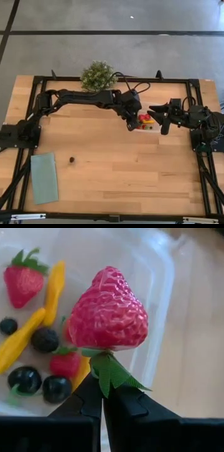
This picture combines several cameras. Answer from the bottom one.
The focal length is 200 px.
The red toy strawberry at [107, 310] is at a depth of 8.3 cm.
A string stretched from the spot at pixel [53, 246] to the spot at pixel [0, 413] would measure 16.6 cm.
Checking the spot at pixel [5, 259] against the spot at pixel [129, 361], the farther from the camera turns out to be the spot at pixel [129, 361].
Depth-wise, of the spot at pixel [210, 395] and the spot at pixel [0, 413], the nearer is the spot at pixel [0, 413].
Measured from the camera, the closer of the spot at pixel [53, 246] and the spot at pixel [155, 292] is the spot at pixel [53, 246].
